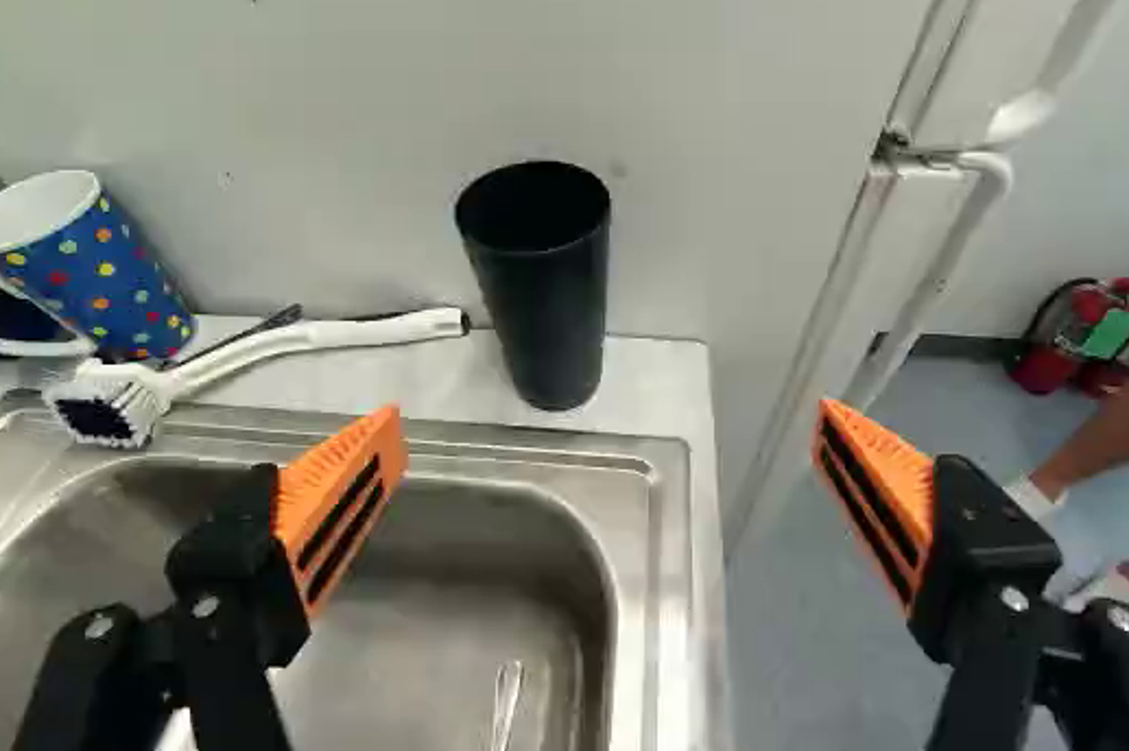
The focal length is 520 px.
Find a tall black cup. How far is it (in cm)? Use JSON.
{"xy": [540, 289], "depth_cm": 29.1}
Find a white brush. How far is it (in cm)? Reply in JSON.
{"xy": [300, 343], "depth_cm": 43.0}
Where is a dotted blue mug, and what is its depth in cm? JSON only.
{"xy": [114, 280], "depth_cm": 37.5}
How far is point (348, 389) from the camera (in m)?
0.413
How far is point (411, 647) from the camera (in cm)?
45.0
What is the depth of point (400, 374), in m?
0.424
